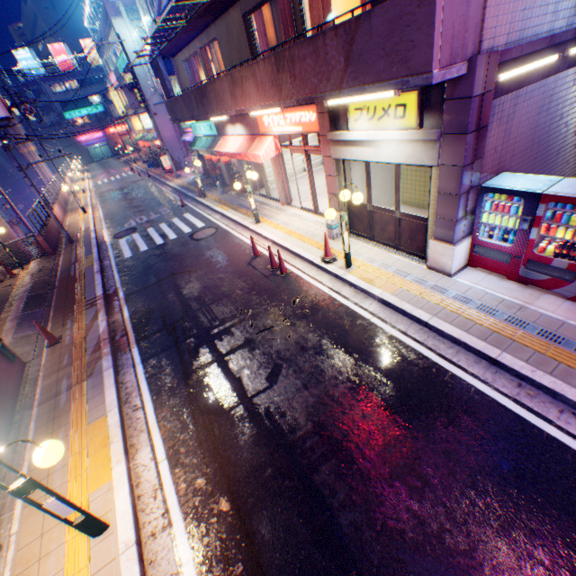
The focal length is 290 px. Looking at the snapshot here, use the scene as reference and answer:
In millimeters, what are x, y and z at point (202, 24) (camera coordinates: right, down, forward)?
(-3361, -10405, 11383)

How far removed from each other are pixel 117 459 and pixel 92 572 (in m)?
1.52

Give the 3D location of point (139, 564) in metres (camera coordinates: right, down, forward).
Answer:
(-1.98, 3.68, 3.83)

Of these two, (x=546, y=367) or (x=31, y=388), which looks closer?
(x=546, y=367)

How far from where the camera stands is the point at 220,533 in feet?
13.4

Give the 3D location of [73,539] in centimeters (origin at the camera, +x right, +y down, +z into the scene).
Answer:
(-315, 369, 423)

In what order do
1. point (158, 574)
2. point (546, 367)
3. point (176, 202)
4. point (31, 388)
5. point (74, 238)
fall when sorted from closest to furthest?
point (158, 574) < point (546, 367) < point (31, 388) < point (74, 238) < point (176, 202)

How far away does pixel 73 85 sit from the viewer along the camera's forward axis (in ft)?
193

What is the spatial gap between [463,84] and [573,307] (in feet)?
15.6

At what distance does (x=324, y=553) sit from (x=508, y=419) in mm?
3361

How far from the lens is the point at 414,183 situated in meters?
10.4

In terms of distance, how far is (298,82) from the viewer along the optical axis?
23.5 feet

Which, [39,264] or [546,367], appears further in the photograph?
[39,264]

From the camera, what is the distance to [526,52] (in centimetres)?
545

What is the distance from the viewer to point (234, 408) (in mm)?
5699

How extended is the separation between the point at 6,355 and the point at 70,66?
258 feet

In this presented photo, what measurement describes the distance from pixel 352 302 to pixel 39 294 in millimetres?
12059

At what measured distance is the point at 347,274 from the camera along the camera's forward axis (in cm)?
820

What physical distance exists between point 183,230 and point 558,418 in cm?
1501

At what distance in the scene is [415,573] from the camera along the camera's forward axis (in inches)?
133

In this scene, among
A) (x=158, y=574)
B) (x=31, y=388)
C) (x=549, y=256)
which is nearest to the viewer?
(x=158, y=574)

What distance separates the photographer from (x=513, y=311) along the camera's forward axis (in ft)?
19.4

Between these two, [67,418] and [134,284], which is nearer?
[67,418]
